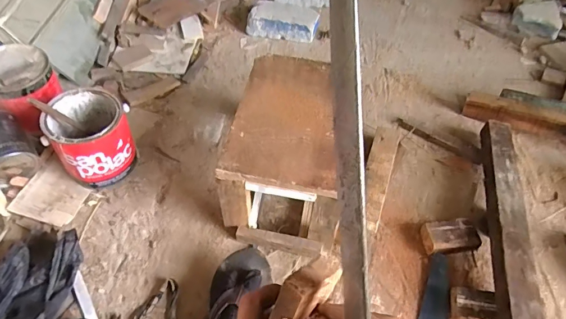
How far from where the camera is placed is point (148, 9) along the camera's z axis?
122.8 cm

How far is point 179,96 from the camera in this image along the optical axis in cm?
107.1

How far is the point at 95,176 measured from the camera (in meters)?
0.843

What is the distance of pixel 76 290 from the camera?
736 mm

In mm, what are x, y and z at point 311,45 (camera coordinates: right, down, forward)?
(86, -344, 1213)

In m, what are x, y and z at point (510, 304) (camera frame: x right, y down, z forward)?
(0.390, 0.249, 0.690)

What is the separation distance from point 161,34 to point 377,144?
735mm

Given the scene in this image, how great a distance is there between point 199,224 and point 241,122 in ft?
0.833

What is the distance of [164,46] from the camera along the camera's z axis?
1182 mm

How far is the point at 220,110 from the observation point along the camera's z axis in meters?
1.053

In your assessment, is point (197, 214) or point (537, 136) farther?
point (537, 136)

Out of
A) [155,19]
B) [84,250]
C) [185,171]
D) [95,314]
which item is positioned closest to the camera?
[95,314]

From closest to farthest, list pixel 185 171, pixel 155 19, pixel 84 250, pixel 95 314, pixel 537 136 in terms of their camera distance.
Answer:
pixel 95 314
pixel 84 250
pixel 185 171
pixel 537 136
pixel 155 19

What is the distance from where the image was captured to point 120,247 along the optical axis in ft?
2.644

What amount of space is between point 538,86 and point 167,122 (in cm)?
105.1

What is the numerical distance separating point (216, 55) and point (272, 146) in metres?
0.576

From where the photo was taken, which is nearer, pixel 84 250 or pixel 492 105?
pixel 84 250

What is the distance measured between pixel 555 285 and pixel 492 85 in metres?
0.604

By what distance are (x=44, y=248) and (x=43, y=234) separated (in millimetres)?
28

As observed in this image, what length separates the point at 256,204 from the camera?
2.659ft

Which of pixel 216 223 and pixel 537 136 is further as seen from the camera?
pixel 537 136

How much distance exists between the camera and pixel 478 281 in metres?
0.796

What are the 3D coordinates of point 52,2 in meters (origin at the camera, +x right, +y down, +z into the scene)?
(-0.616, -0.419, 1.072)
